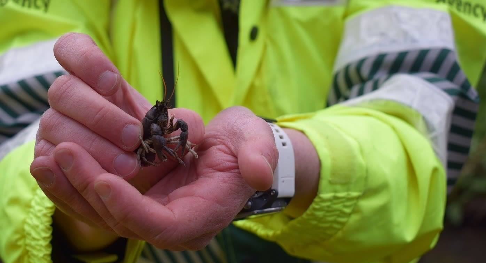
**Question:** Looking at the jacket cuff @ (x=327, y=196), how wide is it (millimetres)?
**Answer:** 105

**Question:** depth from camera for the wristwatch
Use millimetres.
**Answer:** 527

**Question:** what is distance of the jacket cuff @ (x=327, y=196) to the camera
Use millimetres.
**Answer:** 537

